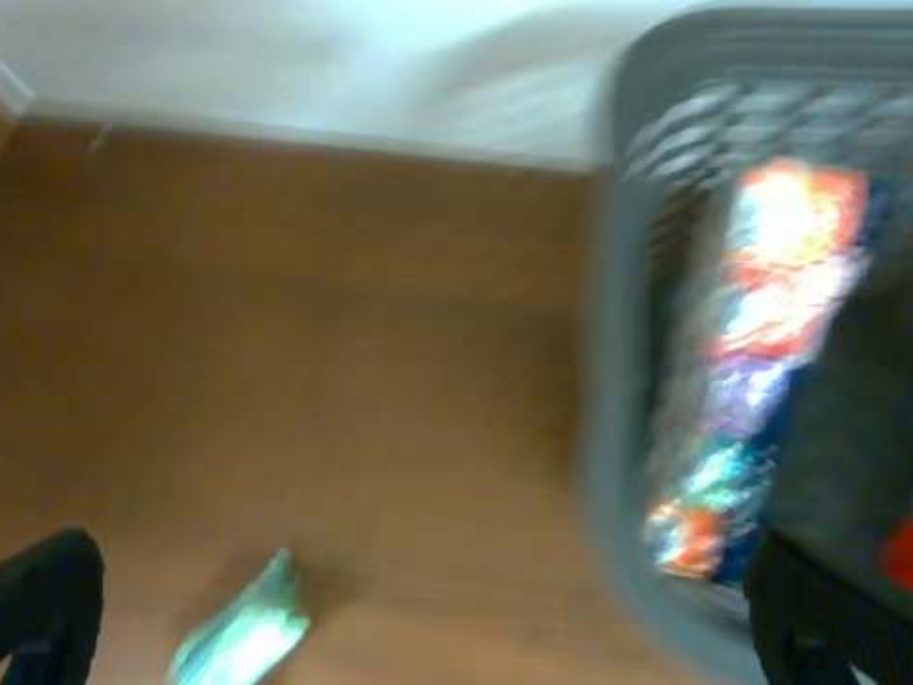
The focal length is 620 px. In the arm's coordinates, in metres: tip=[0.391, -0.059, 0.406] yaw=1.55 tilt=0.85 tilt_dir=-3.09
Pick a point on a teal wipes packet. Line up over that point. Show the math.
Teal wipes packet: at (229, 653)
Where the gripper would land: (485, 590)
Offset right in the picture ≈ -0.181 m
Offset up in the picture ≈ -0.045 m
Picture right, in the arm's axes = (cos(yaw), sin(yaw)) = (cos(1.55), sin(1.55)) = (0.021, 1.000)
Picture up, in the arm's axes = (-sin(yaw), cos(yaw)) = (-1.000, 0.021)
Move = offset right * picture right + offset up * picture up = -0.181 * (0.021, 1.000) + (-0.045) * (-1.000, 0.021) = (0.041, -0.182) m
Target = tip + move = (0.391, -0.059) + (0.041, -0.182) = (0.432, -0.241) m
Length of the move = sqrt(0.041^2 + (-0.182)^2) = 0.187 m
Lined up to begin with (within 0.02 m)? 0.187 >= 0.02, so no
